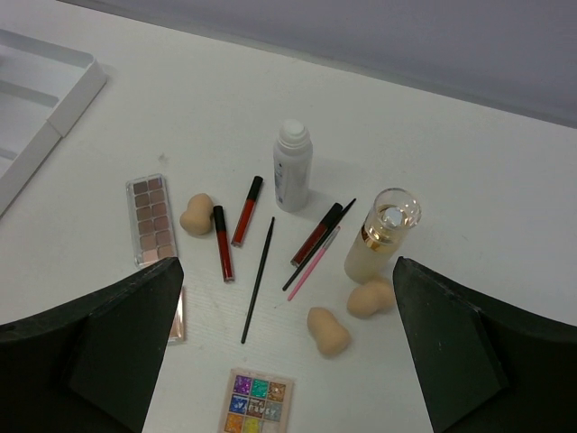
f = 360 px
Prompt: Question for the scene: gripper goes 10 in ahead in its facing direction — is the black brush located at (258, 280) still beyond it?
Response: no

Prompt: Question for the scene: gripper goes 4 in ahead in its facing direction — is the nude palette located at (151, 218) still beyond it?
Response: yes

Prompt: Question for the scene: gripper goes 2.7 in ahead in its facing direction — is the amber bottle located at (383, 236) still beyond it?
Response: yes

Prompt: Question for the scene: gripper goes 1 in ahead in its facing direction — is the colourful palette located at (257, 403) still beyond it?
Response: no

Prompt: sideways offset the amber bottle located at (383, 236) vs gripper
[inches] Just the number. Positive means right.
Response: 3.5

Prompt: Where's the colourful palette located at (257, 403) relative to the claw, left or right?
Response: left

